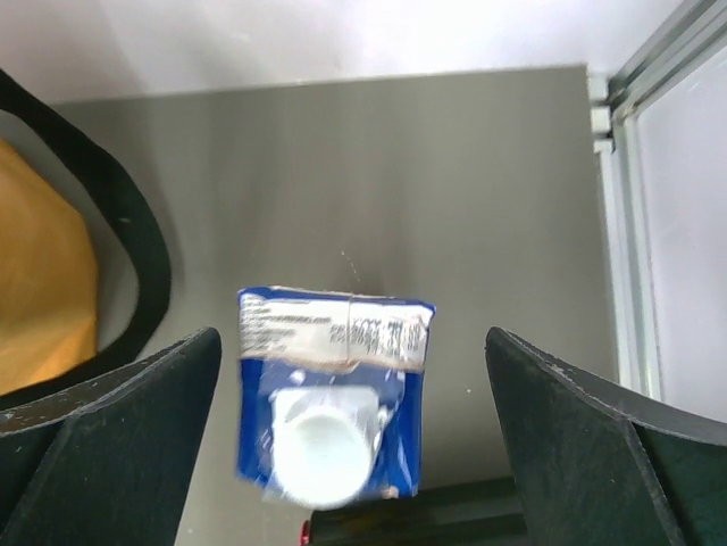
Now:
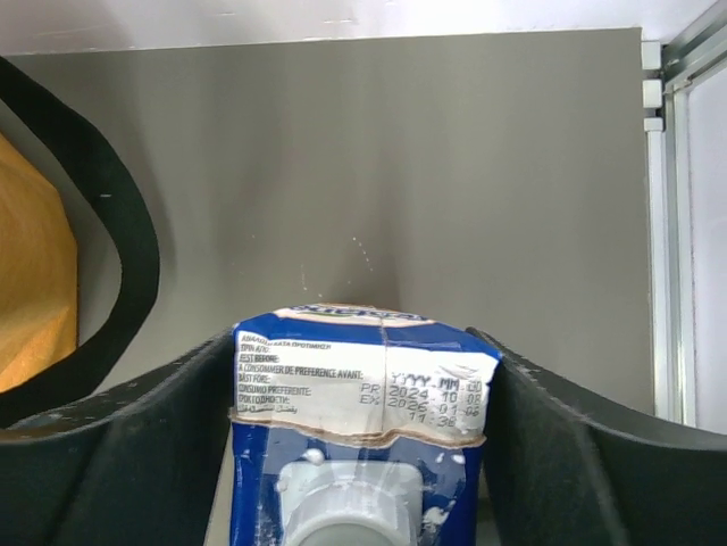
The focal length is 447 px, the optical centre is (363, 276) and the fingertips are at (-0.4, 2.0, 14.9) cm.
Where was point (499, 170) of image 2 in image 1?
[470, 187]
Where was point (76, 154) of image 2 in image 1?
[101, 185]
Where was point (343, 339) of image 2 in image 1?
[319, 299]
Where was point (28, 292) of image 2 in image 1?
[56, 301]
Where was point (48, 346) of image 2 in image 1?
[73, 351]
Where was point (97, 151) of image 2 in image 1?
[118, 182]
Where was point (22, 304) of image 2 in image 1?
[50, 310]
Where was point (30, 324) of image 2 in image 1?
[59, 330]
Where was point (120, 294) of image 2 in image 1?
[138, 306]
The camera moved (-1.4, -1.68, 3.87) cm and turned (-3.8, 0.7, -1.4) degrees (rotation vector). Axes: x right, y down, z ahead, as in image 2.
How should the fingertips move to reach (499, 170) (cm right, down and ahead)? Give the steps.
In image 1: (470, 187)
Lens distortion: small
With the camera's turn undone = (470, 187) rotated by (3.8, -0.7, 1.4) degrees = (468, 159)
Shift in x = 468 - 499 = -31 px
Pixels from centre = 468 - 363 = 105 px
Depth = (focal length * move right - pixels from centre * move ahead) / shift = (447 * (-1.4) - 105 * 3.87) / (-31) = (-625.8 - 406.35) / (-31) = -1032.15 / (-31) = 33.3 cm
Right of the camera ≈ 10.2 cm
Down from the camera ≈ -8.0 cm
Offset = (right, down, depth) - fingertips = (10.2, -8.0, 33.3) - (-0.4, 2.0, 14.9) = (10.6, -10.0, 18.4) cm
If I closed now, would that point be between the fingertips? no
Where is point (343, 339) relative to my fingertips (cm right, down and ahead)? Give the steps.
In image 1: (319, 299)
Lens distortion: small
With the camera's turn undone = (319, 299) rotated by (3.8, -0.7, 1.4) degrees = (313, 268)
Shift in y = 268 - 339 = -71 px
Pixels from centre = 268 - 276 = -8 px
Depth = (focal length * move down - pixels from centre * move ahead) / shift = (447 * (-1.68) - (-8) * 3.87) / (-71) = (-750.96 - (-30.96)) / (-71) = -720 / (-71) = 10.1 cm
Right of the camera = (x - centre x) * depth / focal length = (343 - 363) * 10.1 / 447 = -0.5 cm
Down from the camera = (y - centre y) * depth / focal length = (339 - 276) * 10.1 / 447 = 1.4 cm
Offset = (right, down, depth) - fingertips = (-0.5, 1.4, 10.1) - (-0.4, 2.0, 14.9) = (-0.1, -0.6, -4.8) cm
If I closed now, would that point be between the fingertips? no
